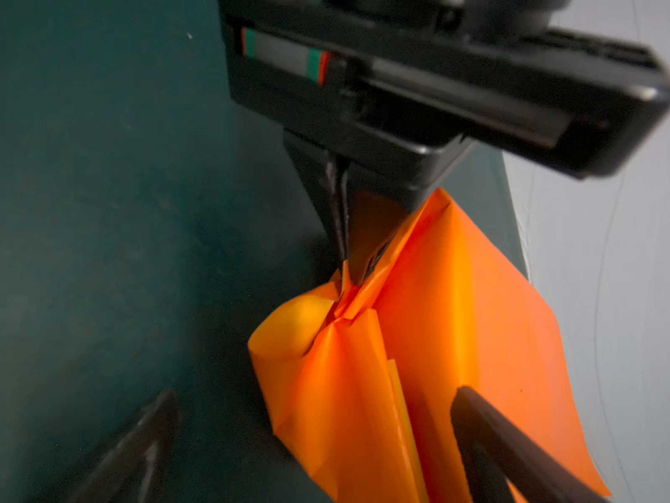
Lining the jaws up with the paper at (444, 347) requires a translation of 5.5cm to the right and 0.5cm up.
The along-axis distance from the fingertips to the paper at (444, 347) works out to 2.1cm.
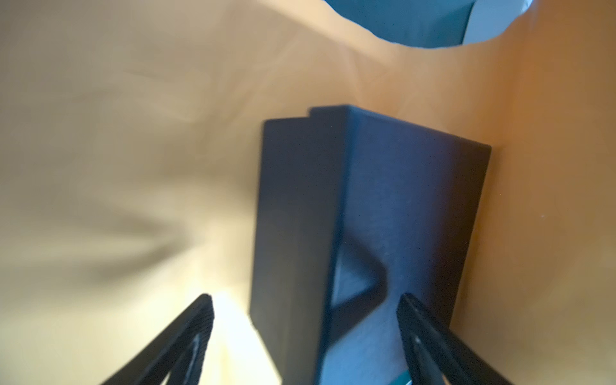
Lining the jaws up with the box at (366, 217) requires a translation of 2.3cm to the right and 4.2cm up.
The along-axis distance from the fingertips to the box at (366, 217) works out to 0.7cm.
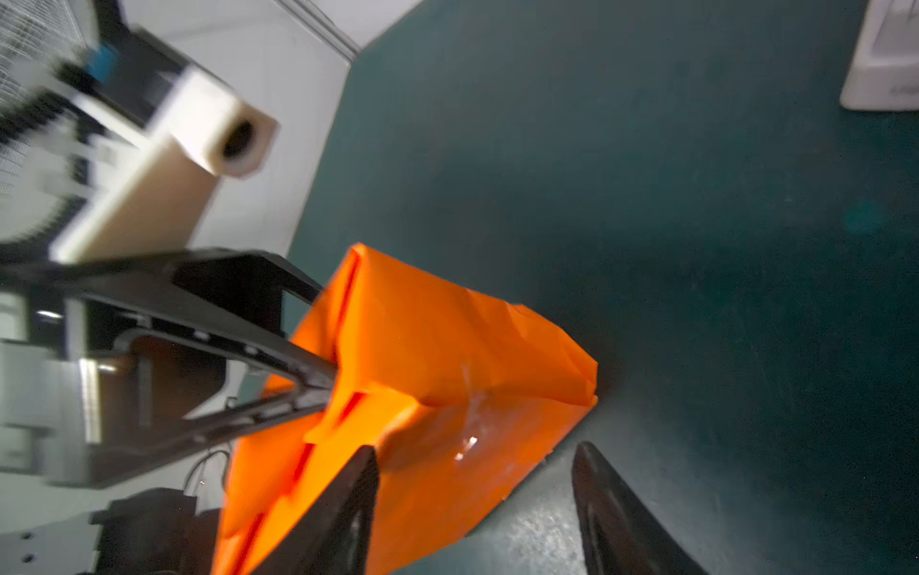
Lining the jaws up with the paper at (448, 349) requires a translation of 0.7cm to the left and 1.7cm up.
The along-axis distance from the fingertips to the paper at (448, 349) works out to 2.9cm.
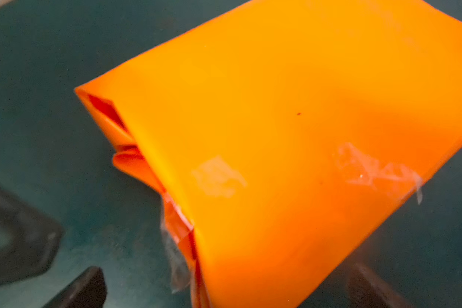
Lining the jaws up with the wrapping paper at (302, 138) requires a translation of 4.4cm to the right and 2.8cm up.
The along-axis distance from the fingertips to the wrapping paper works out to 5.8cm.
